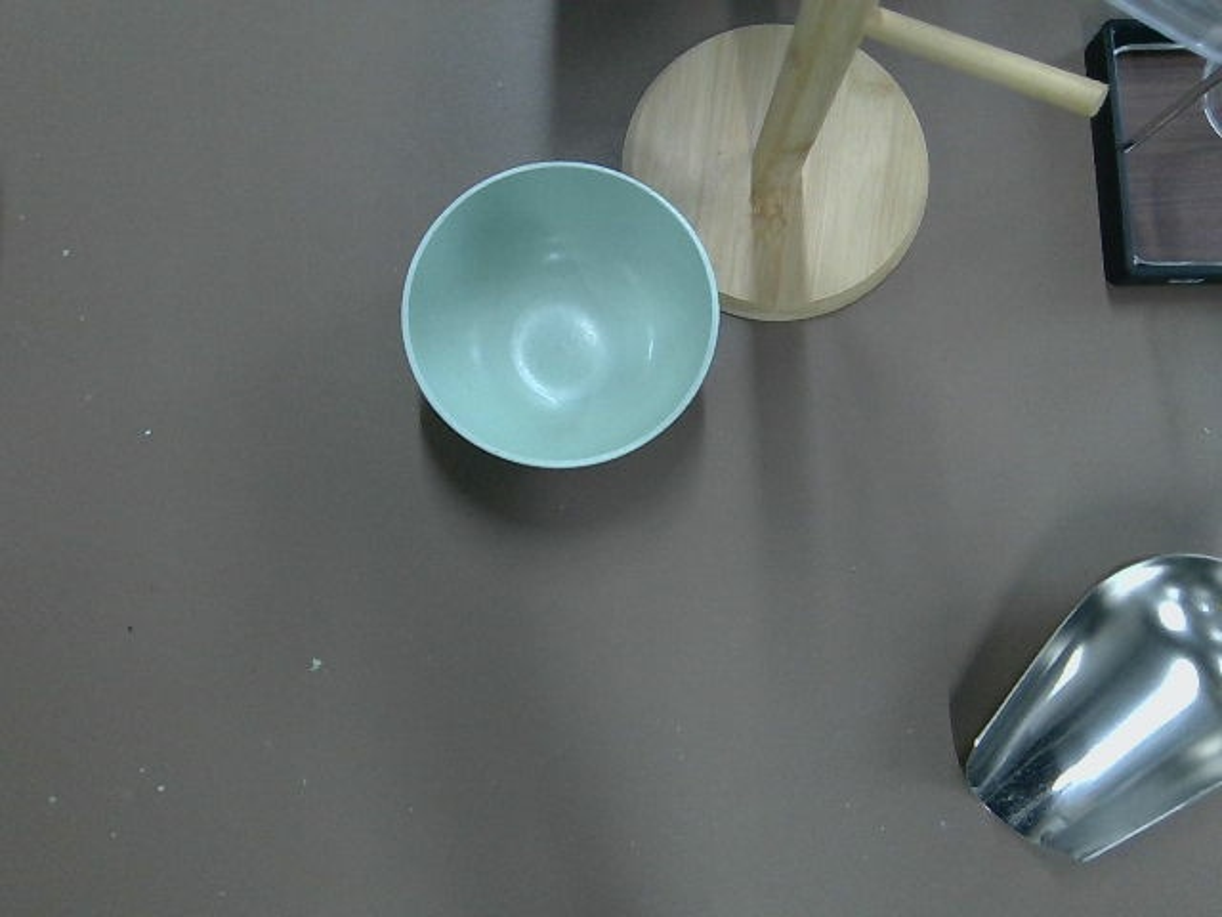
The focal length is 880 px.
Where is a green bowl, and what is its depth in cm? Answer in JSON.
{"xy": [562, 314], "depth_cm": 42.2}
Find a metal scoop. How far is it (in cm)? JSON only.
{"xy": [1100, 744], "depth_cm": 38.9}
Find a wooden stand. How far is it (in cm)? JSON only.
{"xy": [783, 142], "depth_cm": 38.4}
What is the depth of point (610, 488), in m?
0.422
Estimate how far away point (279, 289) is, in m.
0.436
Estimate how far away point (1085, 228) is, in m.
0.439
